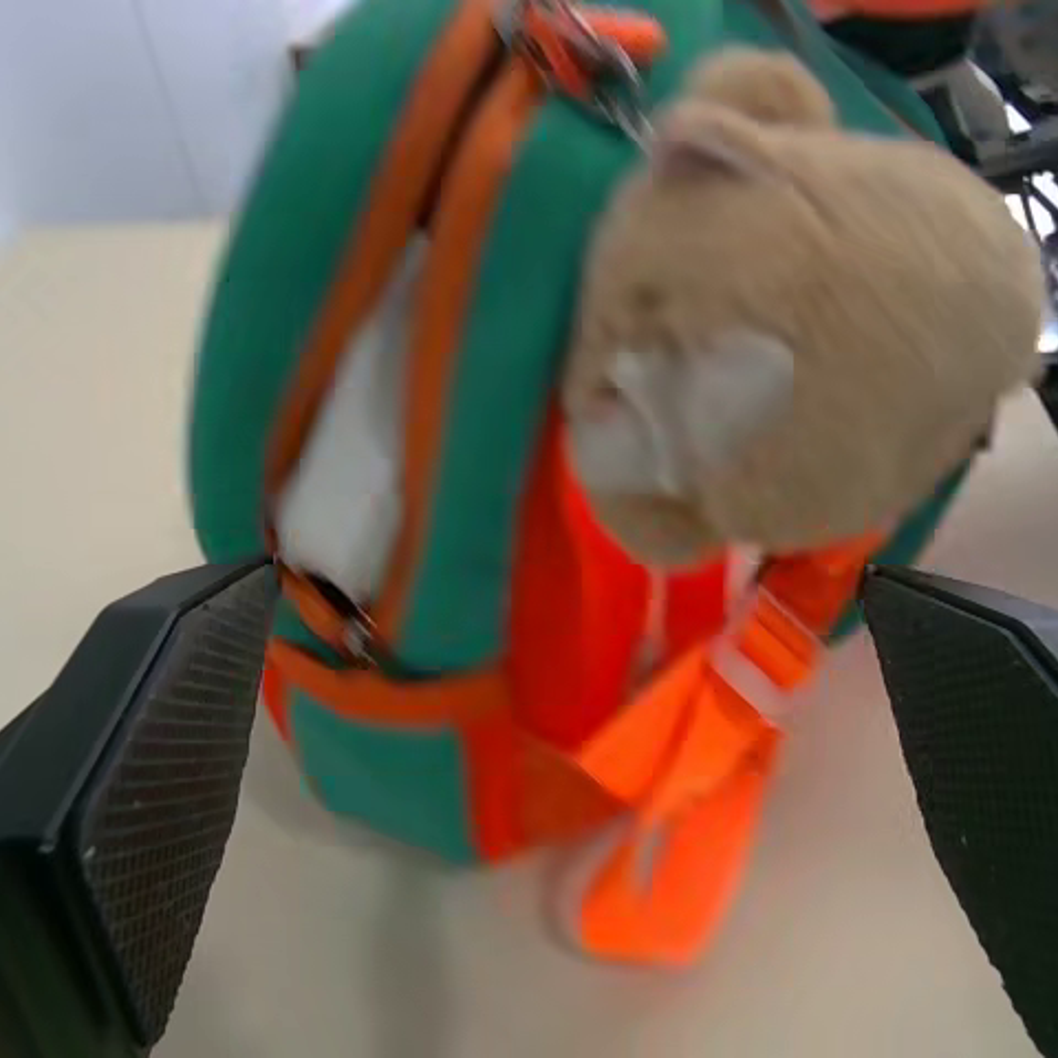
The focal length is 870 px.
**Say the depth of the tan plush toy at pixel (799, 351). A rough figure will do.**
12 centimeters

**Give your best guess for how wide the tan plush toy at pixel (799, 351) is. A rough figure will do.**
7 centimeters

